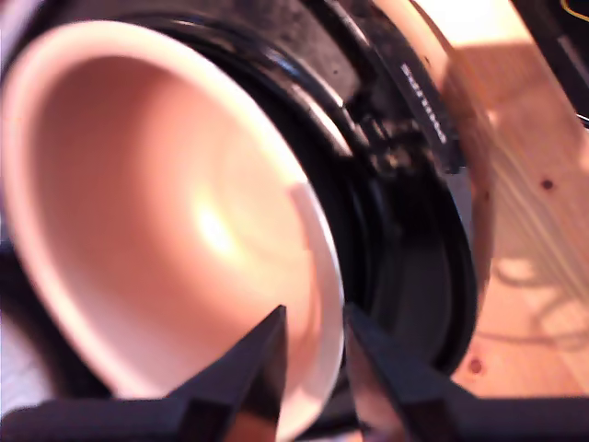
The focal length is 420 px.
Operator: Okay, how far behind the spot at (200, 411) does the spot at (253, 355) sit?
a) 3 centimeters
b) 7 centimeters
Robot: a)
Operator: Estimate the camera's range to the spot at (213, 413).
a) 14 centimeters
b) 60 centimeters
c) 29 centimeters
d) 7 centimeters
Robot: d)
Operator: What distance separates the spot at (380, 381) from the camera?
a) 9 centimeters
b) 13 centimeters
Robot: a)
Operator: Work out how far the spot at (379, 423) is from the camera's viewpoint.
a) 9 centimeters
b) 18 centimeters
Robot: a)
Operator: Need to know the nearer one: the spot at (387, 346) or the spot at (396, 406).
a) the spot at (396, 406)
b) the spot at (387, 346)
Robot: a)
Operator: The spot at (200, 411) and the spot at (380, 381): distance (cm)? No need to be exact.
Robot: 4 centimeters
